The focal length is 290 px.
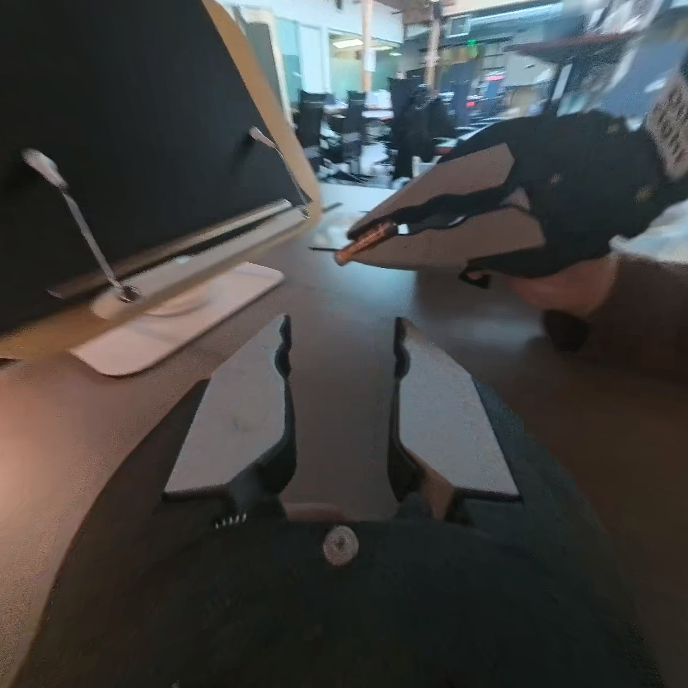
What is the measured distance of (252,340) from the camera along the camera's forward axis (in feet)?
0.363

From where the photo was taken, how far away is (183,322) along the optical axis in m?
0.311

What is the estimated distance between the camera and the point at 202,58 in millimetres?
264

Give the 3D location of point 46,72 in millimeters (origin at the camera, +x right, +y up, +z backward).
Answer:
(-188, 171, -182)

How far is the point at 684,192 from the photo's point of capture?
5.76 inches

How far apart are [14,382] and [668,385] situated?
1.795 feet

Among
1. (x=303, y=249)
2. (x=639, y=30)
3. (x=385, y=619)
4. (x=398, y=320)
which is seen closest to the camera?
(x=385, y=619)

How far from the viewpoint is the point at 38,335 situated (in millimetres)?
162

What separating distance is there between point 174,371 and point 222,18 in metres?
0.352

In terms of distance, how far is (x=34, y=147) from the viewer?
171 millimetres

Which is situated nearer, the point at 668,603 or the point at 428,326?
the point at 668,603

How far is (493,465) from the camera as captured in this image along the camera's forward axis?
6.7cm

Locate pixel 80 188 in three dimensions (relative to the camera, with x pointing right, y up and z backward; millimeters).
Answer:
(-168, 99, -184)

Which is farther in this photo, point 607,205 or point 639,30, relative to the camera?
point 639,30

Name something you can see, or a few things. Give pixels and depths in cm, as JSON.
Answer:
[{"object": "battery", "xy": [366, 244], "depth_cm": 16.9}, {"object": "dark table", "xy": [335, 297], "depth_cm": 34.5}]

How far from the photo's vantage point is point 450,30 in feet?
16.050

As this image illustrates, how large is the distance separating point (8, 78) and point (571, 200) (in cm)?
32.6

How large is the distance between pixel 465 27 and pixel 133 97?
7.175m
